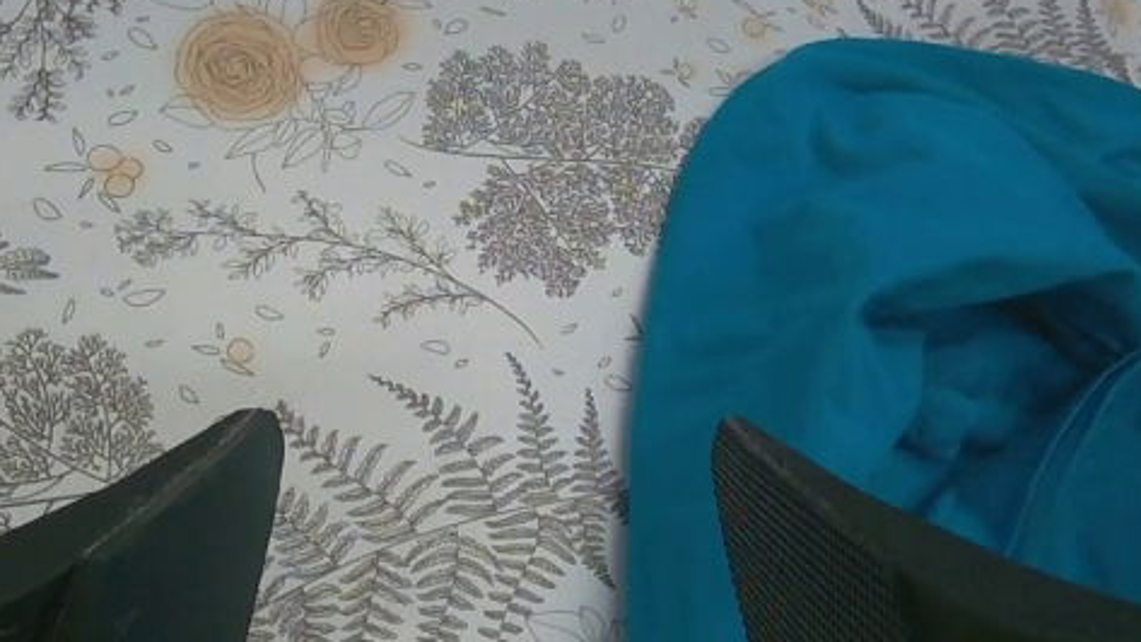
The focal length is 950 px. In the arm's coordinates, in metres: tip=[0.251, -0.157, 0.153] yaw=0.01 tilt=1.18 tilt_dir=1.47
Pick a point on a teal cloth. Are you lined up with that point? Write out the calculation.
Teal cloth: pixel (975, 276)
Spot straight below the gripper: (374, 512)
Error right in the picture ≈ 0.153 m
Error up in the picture ≈ 0.060 m
Picture right, in the arm's axes = (cos(yaw), sin(yaw)) = (cos(0.01), sin(0.01)) = (1.000, 0.010)
Picture up, in the arm's axes = (-sin(yaw), cos(yaw)) = (-0.010, 1.000)
Move = error right * picture right + error up * picture up = 0.153 * (1.000, 0.010) + 0.060 * (-0.010, 1.000) = (0.152, 0.062) m
Target = tip + move = (0.251, -0.157) + (0.152, 0.062) = (0.403, -0.095) m
Length of the move = sqrt(0.152^2 + 0.062^2) = 0.164 m
Lined up (within 0.02 m)? 0.164 >= 0.02, so no
